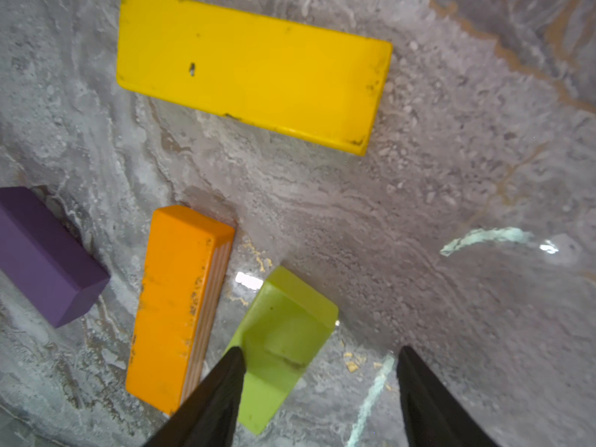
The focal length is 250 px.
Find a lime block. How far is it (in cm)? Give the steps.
Position in the image: (288, 329)
Edges: (237, 328), (303, 374)
Apparent size = √((303 − 237)² + (374 − 328)²) = 80 px
True size ≈ 3.0 cm
Depth = focal length × true size ÷ apparent size = 250 × 3.0 ÷ 80 = 9.4 cm
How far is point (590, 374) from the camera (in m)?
0.088
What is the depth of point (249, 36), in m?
0.077
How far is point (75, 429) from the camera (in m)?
0.154
